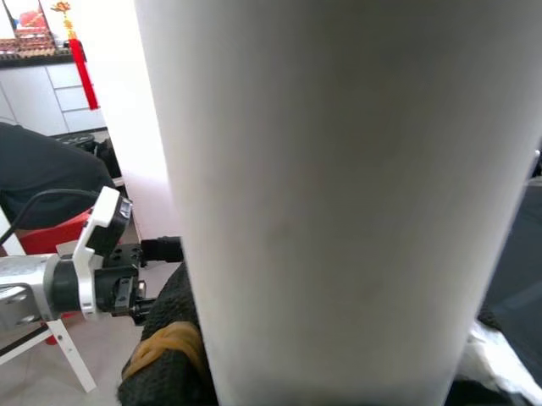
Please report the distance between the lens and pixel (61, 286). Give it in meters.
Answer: Around 0.302 meters.
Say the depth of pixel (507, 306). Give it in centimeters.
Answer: Around 34.9 centimeters.
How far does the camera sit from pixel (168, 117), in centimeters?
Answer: Around 5.9 centimeters.
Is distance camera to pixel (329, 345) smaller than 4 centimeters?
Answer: No.
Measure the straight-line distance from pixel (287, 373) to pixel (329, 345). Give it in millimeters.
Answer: Around 10 millimeters.
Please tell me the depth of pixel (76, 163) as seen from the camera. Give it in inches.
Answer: Around 37.6 inches.
